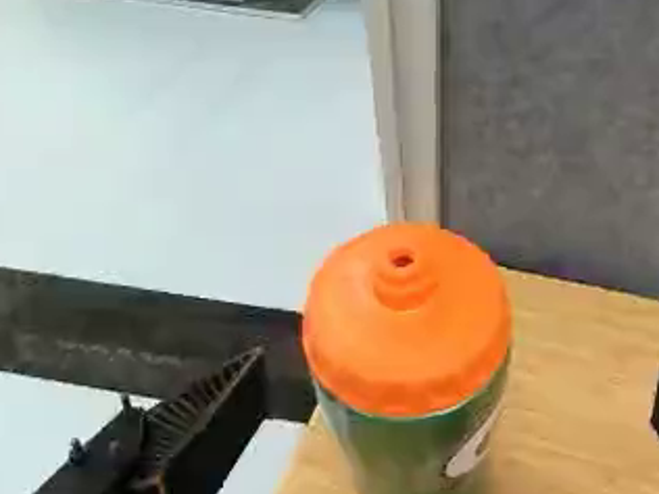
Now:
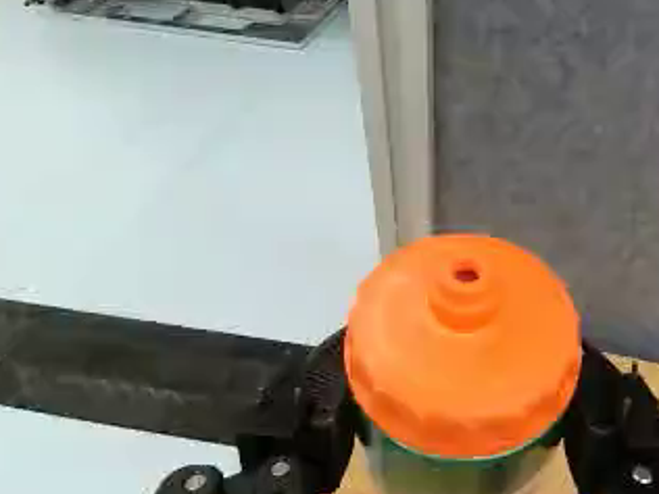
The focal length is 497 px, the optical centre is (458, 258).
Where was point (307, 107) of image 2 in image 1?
[307, 78]
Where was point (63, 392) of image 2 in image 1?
[63, 358]
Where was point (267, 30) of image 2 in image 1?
[267, 0]
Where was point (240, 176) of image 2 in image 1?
[240, 146]
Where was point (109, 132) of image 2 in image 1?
[107, 103]
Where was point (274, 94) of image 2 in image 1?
[273, 66]
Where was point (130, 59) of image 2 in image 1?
[127, 30]
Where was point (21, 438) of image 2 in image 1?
[21, 403]
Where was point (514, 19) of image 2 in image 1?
out of view
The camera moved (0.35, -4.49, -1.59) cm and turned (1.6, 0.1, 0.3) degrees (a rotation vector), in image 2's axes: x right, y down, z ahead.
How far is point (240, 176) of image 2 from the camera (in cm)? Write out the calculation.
Same point in image 1: (240, 146)
Lens distortion: small
Without the rotation = (240, 146) rotated by (-1.6, -0.1, -0.3) degrees = (240, 162)
Parallax in y = 162 - 176 = -14 px
Pixels from centre = 162 - 258 = -96 px
Depth = (focal length * move down - pixels from centre * move ahead) / parallax = (497 * (-4.49) - (-96) * (-1.59)) / (-14) = (-2231.53 - 152.64) / (-14) = -2384.17 / (-14) = 170.3 cm
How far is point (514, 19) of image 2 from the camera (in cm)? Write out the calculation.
Same point in image 1: out of view, so can't triangulate
Estimated depth ≈ 27.5 cm
